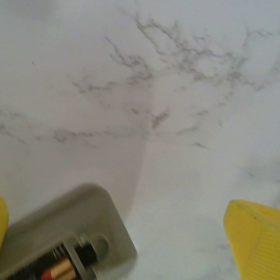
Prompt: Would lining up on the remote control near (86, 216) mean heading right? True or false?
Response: False

